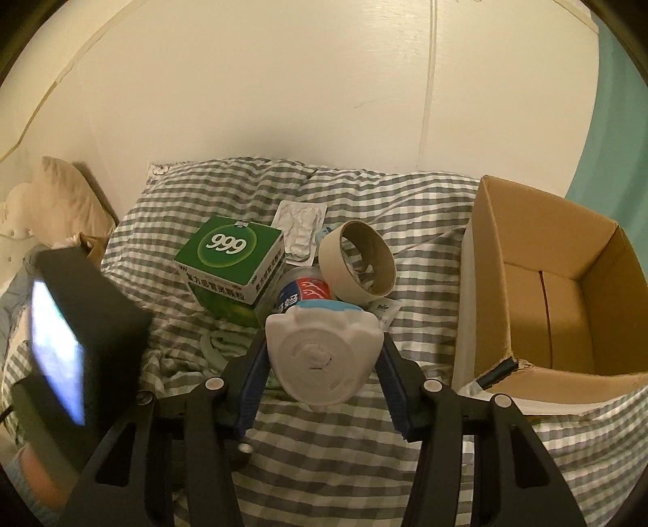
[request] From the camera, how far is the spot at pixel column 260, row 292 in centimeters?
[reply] Looks like 21.7 cm.
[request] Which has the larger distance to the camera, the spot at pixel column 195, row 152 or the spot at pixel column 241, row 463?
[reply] The spot at pixel column 195, row 152 is farther.
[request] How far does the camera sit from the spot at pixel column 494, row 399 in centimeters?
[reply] 6.1 cm or so.
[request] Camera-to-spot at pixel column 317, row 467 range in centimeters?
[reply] Roughly 11.6 cm.
